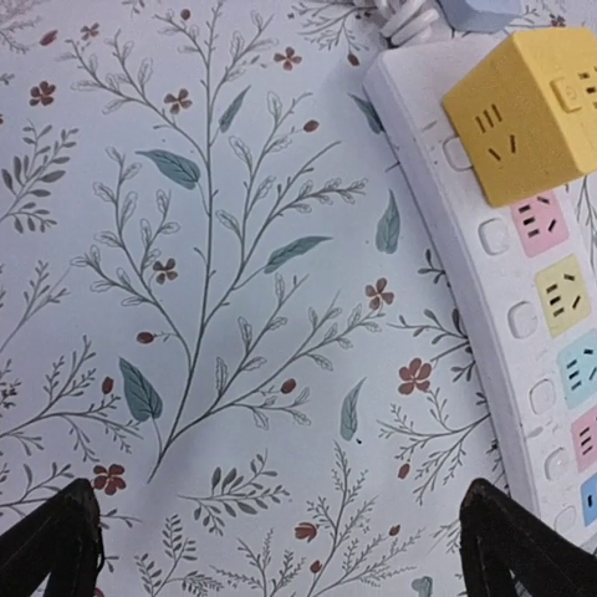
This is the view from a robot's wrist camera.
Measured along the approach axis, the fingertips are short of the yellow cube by 8 cm.
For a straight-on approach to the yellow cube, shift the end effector 9 cm to the right and 9 cm up.
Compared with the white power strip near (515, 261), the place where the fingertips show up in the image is lower.
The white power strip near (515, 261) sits 18 cm from the camera.
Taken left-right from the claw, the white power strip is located 11 cm to the right.
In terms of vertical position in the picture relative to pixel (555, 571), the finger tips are further up.
